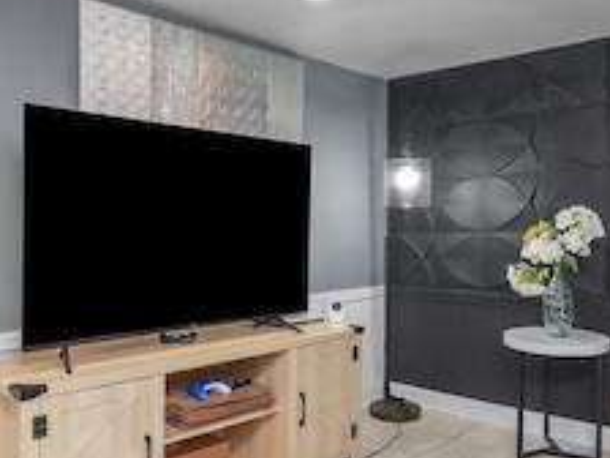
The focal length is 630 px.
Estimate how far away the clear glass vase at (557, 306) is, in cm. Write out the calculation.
Opposite edges: (557, 267), (557, 338)
Physical size ≈ 35.7 cm
Apparent size = 338 − 267 = 71 px
Depth = focal length × physical size / apparent size = 630 × 35.7 / 71 = 316.8 cm
